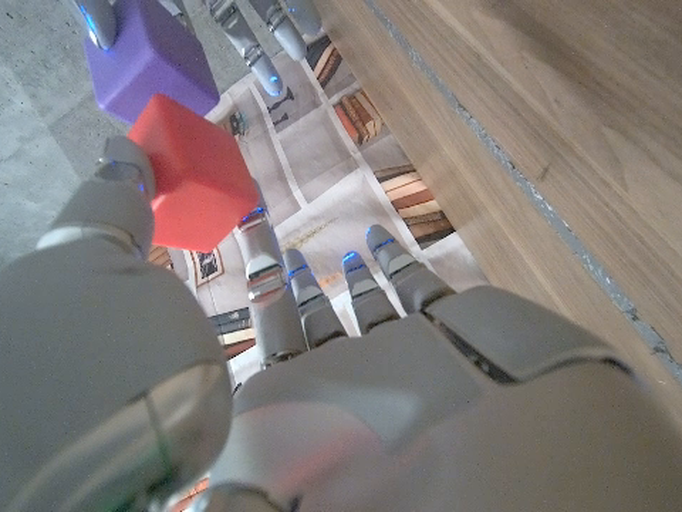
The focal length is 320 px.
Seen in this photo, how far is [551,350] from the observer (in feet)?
0.21

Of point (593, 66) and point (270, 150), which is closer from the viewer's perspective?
point (593, 66)

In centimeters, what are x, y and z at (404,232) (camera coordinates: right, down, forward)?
(11.5, -3.9, 59.7)

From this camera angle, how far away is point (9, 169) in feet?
2.61

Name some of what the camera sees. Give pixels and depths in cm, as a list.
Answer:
- red block (195, 179): 11.0 cm

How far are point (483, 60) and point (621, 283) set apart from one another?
0.607 ft

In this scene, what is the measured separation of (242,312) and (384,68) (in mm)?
478

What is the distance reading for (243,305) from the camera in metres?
0.64

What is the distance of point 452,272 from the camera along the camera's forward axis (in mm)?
549

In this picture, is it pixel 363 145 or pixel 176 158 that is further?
pixel 363 145

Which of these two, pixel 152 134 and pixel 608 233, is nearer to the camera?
pixel 152 134

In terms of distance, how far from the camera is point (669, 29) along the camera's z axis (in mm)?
140

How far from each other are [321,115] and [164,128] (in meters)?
0.70

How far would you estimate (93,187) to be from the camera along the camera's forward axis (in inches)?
2.95

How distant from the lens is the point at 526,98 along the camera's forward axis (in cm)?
24.0

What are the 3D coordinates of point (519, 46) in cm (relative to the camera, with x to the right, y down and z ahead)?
(11.8, -12.8, 22.1)

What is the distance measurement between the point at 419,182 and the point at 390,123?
0.412ft

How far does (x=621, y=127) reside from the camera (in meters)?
0.18
